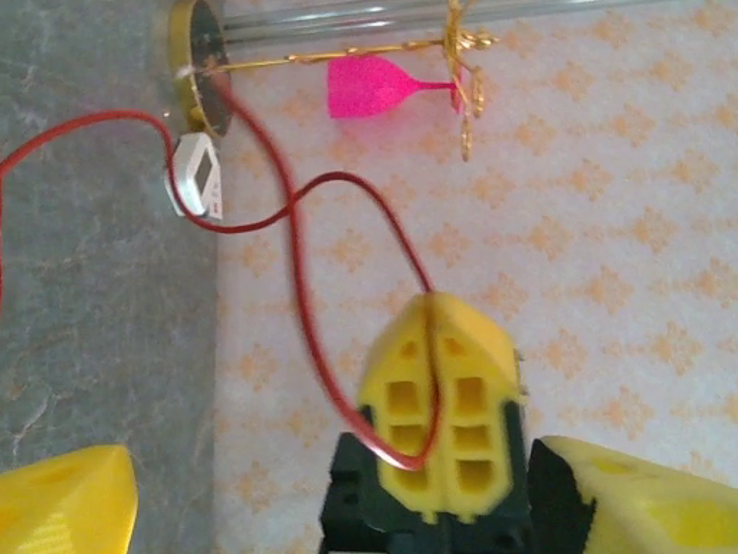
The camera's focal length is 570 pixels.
From where this photo was taken, how far away is the spot at pixel column 35, row 13 (centimeters)? Number only.
33.7
Which of the spot at pixel column 232, row 187 and the spot at pixel column 97, row 321 is at the greater distance from the camera?
spot at pixel column 232, row 187
What's the depth to the spot at pixel column 209, row 58 (centimeters)? Number only.
61.5
depth from camera for the spot at pixel column 419, row 367
(Unit: centimeters) Number only.
17.1
Which is farther away in this picture, the spot at pixel column 412, row 498 or the spot at pixel column 107, row 239?
spot at pixel column 107, row 239
